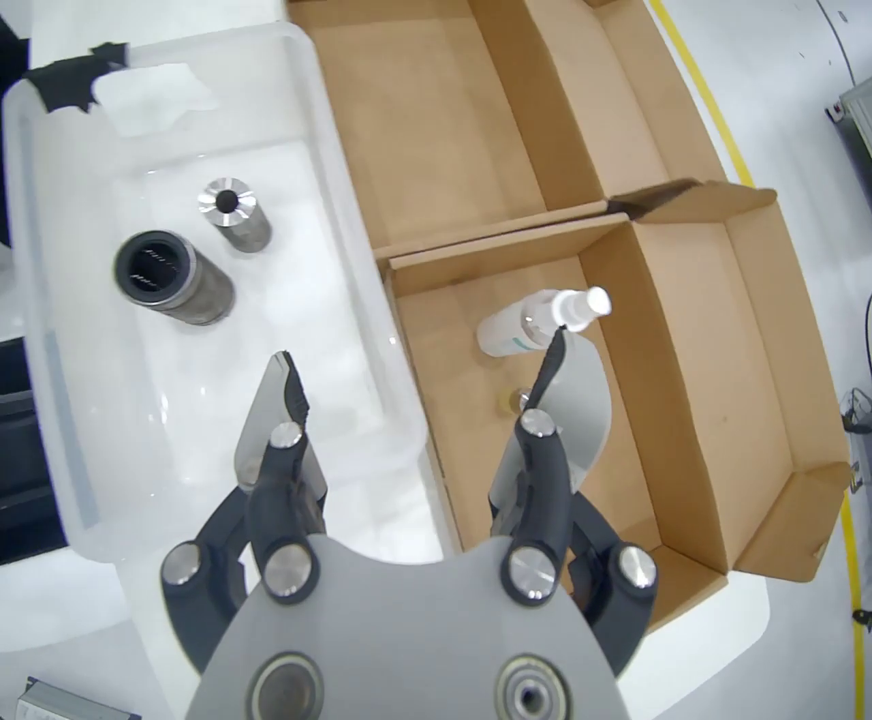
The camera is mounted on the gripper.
Operator: Measure the width of the metal cylinder at (x=161, y=273) from the image.
Robot: 5.0 centimeters
Operator: Looking at this photo, what's the depth of the metal cylinder at (x=161, y=273)?
Robot: 23.1 centimeters
